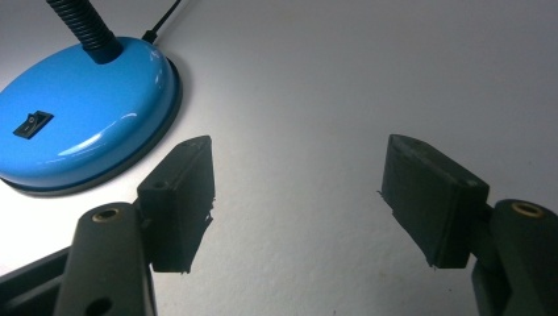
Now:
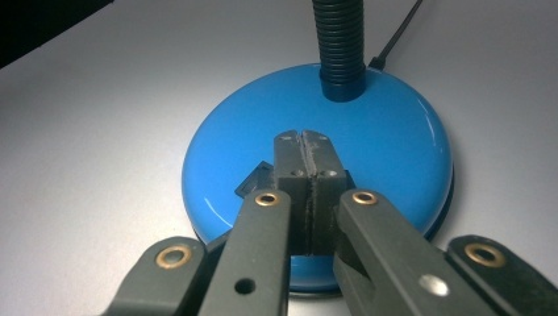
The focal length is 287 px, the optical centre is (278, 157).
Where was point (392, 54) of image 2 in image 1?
[172, 28]
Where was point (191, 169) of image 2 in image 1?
out of view
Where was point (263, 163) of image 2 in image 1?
[38, 112]
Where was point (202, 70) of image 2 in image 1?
[20, 58]
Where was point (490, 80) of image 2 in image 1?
[227, 39]
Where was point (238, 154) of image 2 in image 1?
[22, 110]
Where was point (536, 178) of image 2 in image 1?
[230, 94]
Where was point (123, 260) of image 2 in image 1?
out of view
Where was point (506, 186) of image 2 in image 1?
[212, 102]
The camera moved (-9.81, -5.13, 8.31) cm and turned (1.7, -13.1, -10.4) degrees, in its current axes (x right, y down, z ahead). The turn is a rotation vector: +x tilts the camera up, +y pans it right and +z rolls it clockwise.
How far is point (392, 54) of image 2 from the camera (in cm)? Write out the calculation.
In image 1: (172, 28)
Lens distortion: small
Without the rotation = (172, 28) rotated by (-1.7, 13.1, 10.4) degrees = (265, 33)
Shift in x = 265 - 392 = -127 px
Pixels from centre = 265 - 278 = -13 px
Depth = (focal length * move right - pixels from centre * move ahead) / shift = (287 * (-9.81) - (-13) * 8.31) / (-127) = (-2815.47 - (-108.03)) / (-127) = -2707.44 / (-127) = 21.3 cm
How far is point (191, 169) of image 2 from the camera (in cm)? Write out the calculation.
In image 1: out of view, so can't triangulate
Estimated depth ≈ 14.9 cm
